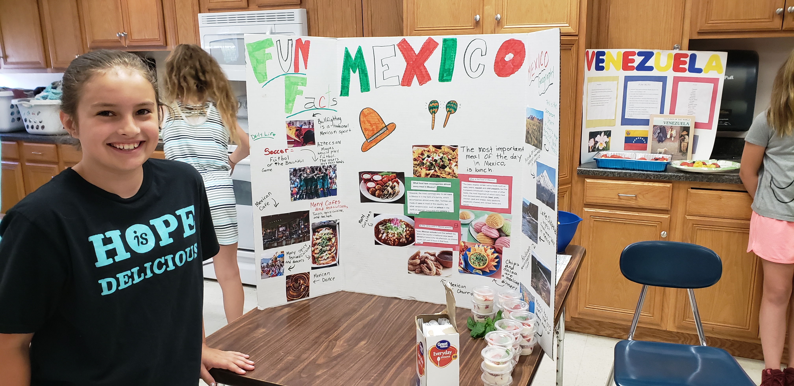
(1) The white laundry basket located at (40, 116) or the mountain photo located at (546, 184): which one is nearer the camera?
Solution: mountain photo
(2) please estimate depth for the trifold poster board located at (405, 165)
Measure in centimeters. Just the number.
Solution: 238.0
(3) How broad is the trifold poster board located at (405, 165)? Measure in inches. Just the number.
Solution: 39.4
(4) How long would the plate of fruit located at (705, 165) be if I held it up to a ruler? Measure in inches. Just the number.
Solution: 13.2
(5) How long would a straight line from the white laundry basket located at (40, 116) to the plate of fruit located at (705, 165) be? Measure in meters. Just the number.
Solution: 4.208
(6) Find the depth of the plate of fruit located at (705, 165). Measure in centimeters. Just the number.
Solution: 341.5
